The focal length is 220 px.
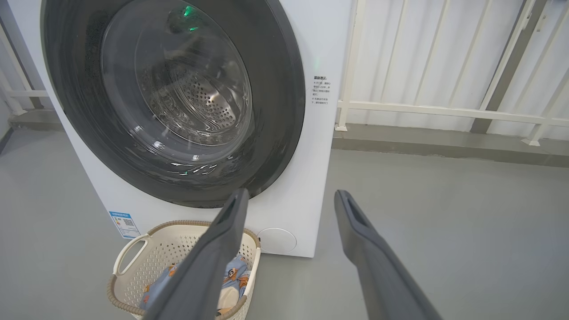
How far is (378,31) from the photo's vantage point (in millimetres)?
1035

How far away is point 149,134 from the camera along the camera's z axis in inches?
18.23

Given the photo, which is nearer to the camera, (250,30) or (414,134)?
(250,30)

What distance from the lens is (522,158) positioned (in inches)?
42.26

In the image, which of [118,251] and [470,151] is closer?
[118,251]

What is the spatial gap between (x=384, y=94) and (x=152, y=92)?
3.514ft

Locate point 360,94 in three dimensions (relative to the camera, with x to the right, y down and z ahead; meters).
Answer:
(0.417, -0.348, 1.190)

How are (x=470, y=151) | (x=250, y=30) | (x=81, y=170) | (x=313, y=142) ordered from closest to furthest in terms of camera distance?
(x=250, y=30)
(x=313, y=142)
(x=81, y=170)
(x=470, y=151)

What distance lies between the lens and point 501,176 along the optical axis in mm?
987

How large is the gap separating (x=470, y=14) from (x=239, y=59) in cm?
119.1

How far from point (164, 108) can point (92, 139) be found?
0.152 m

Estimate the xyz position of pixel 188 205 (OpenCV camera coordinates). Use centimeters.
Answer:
(-20.6, 10.3, 48.0)

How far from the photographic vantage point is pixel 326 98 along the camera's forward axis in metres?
0.370

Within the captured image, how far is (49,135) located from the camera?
1.328 m

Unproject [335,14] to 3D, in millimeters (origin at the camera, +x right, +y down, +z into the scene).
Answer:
(74, -204, 310)

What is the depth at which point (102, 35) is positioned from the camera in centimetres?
35.8

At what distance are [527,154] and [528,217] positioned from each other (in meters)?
0.516

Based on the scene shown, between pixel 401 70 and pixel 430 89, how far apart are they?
19.4 cm

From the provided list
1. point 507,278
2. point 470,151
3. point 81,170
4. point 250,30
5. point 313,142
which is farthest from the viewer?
point 470,151

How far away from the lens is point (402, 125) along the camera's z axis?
51.36 inches

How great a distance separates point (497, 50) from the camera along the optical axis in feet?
3.292

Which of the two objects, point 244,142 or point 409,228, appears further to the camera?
point 409,228
